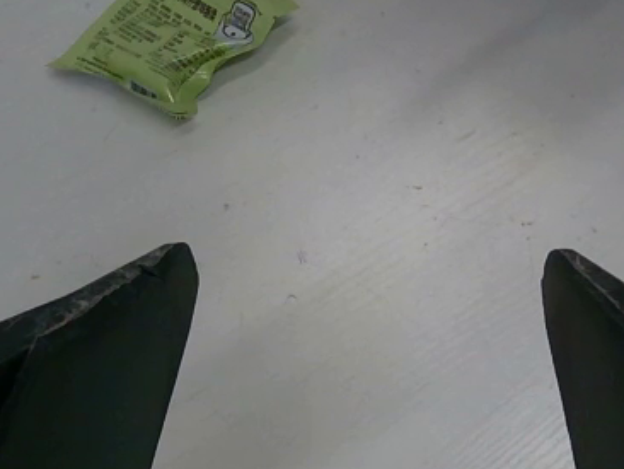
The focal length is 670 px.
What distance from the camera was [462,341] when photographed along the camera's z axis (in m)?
0.31

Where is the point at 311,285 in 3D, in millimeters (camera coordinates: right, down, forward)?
(0, 24, 325)

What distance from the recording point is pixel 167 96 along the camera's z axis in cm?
33.2

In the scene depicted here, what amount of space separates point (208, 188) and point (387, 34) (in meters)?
0.12

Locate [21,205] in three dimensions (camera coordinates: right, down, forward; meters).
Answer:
(-0.142, -0.015, 0.345)

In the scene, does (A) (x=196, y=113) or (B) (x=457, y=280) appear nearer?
(B) (x=457, y=280)

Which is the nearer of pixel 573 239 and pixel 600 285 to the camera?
pixel 600 285

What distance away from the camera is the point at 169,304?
140 millimetres

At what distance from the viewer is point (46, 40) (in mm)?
365

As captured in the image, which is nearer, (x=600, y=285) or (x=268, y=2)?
(x=600, y=285)

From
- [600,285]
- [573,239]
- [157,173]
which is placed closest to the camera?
[600,285]

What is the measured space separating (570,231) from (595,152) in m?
0.04

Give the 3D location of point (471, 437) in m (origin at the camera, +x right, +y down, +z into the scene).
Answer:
(0.073, 0.092, 0.304)

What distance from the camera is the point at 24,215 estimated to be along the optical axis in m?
0.34

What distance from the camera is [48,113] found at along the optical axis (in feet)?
1.17

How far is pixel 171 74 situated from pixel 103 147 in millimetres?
52

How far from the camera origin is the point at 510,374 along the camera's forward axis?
0.31 metres

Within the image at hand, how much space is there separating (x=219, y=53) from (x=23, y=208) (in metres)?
0.12

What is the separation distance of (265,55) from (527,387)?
0.698ft

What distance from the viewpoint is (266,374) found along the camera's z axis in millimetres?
317

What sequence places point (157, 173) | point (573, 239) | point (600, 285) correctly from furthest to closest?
1. point (157, 173)
2. point (573, 239)
3. point (600, 285)

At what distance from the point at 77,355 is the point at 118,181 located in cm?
25.3

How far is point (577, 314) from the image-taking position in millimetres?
118
